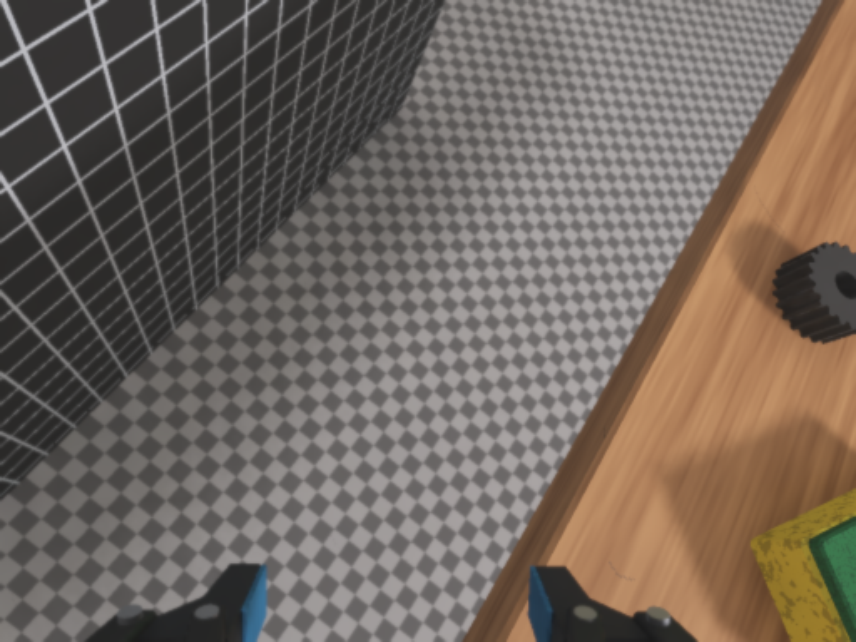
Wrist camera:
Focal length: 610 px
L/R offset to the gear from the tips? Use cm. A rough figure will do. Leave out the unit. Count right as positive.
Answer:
18
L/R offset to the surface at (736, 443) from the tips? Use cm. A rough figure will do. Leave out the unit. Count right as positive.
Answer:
14
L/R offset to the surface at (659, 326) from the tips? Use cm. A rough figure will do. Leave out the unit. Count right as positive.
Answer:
11
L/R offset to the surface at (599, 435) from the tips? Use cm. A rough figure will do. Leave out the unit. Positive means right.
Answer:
8
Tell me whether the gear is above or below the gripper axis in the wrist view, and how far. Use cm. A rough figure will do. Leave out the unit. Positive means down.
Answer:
-6
